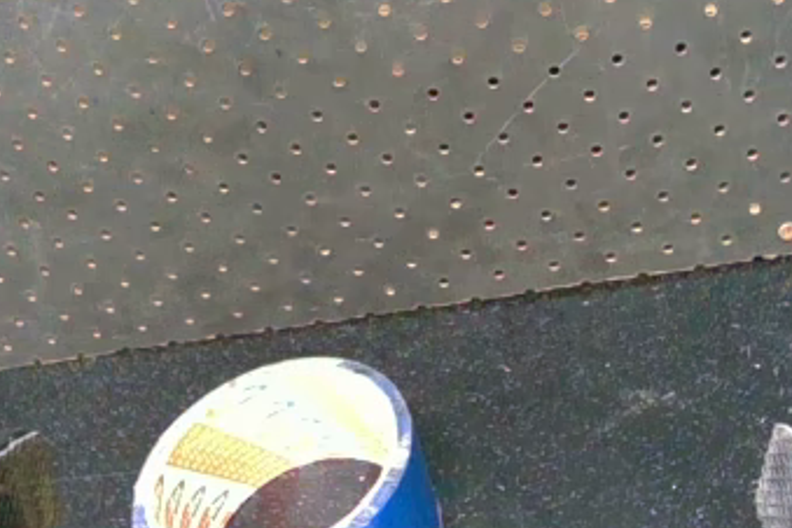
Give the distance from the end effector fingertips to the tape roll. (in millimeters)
209
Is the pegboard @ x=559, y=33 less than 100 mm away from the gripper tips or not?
No.
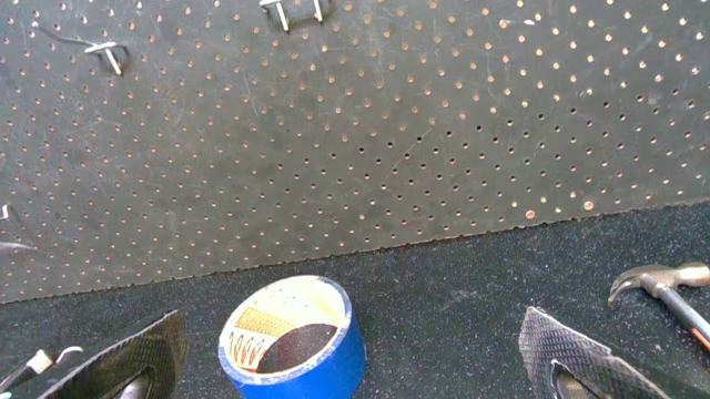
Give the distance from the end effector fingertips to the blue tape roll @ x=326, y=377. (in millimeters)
150
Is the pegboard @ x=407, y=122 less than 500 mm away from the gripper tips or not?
Yes.
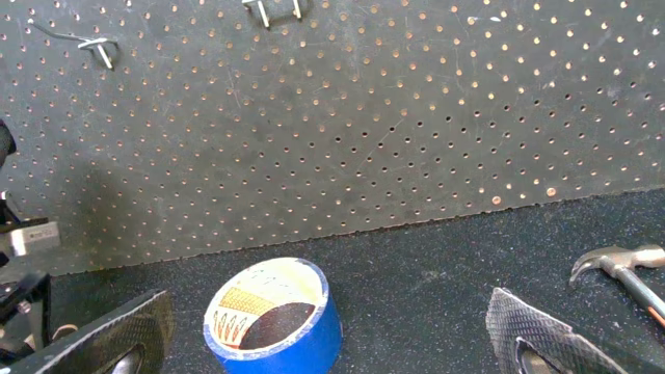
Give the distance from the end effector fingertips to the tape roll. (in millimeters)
212
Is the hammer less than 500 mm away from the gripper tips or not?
Yes.
